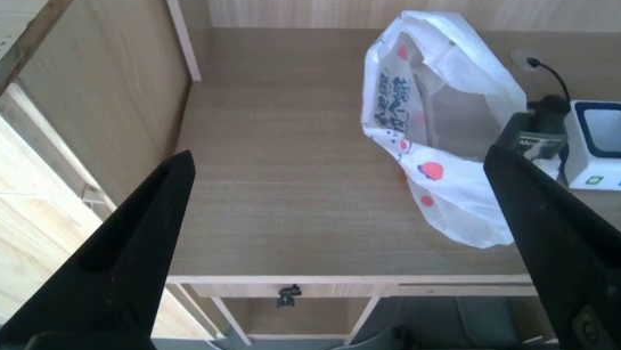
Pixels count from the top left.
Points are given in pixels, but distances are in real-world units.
Prompt: Between pixel x=613, y=333 and pixel x=409, y=260, what's the distance?
Response: Looks like 0.40 m.

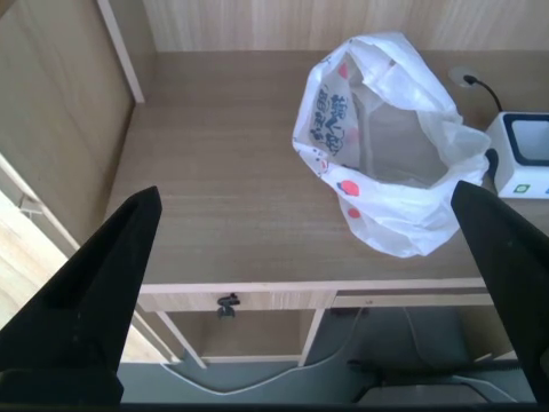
Prompt: Between pixel x=436, y=66 and pixel x=151, y=302, what's the distance?
Response: Looks like 0.66 m.

